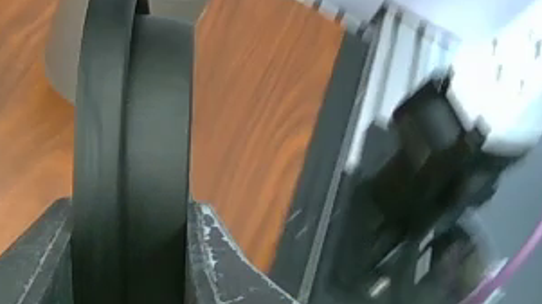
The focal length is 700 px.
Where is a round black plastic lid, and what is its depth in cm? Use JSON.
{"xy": [125, 92], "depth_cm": 13.0}
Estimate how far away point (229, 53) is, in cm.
67.8
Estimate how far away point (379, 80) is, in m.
0.731
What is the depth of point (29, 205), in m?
0.497
